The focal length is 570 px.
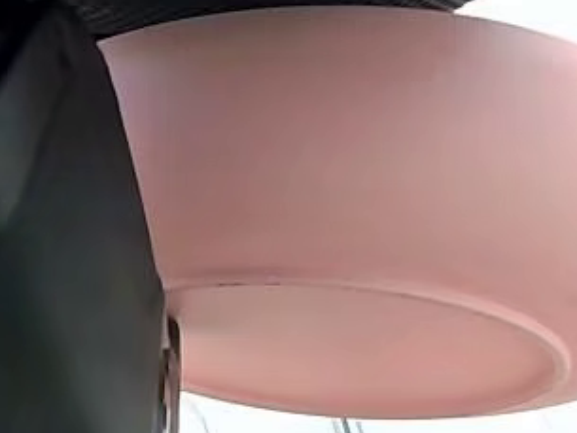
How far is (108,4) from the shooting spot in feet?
0.242

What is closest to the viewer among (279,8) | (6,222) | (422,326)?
(6,222)

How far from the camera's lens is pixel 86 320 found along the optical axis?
0.061m

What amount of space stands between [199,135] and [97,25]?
0.022 meters

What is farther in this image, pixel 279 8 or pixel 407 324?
pixel 407 324

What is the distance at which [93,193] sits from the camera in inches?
2.41

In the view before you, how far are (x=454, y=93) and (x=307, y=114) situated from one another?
22 millimetres

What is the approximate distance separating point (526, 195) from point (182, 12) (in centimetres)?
5.9

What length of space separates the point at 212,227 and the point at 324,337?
0.090 meters

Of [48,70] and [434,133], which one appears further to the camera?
[434,133]

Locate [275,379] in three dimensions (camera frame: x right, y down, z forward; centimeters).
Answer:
(-0.5, 5.2, 18.5)

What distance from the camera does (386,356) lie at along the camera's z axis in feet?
0.560

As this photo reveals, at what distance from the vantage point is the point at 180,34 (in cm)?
8.2

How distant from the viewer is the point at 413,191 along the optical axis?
8.5 cm

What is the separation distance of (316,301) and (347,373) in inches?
1.71

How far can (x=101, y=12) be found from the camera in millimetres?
76

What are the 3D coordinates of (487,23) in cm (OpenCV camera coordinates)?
(2.9, -2.8, 8.4)

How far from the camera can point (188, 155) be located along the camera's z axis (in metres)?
0.084

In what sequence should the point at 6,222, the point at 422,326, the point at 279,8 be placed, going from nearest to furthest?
1. the point at 6,222
2. the point at 279,8
3. the point at 422,326

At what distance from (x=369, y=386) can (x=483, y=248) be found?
0.352 ft

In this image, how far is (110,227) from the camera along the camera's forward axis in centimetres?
6.6

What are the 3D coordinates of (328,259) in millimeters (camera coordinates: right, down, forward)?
(6, 6, 86)

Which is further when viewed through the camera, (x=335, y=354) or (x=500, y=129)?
(x=335, y=354)
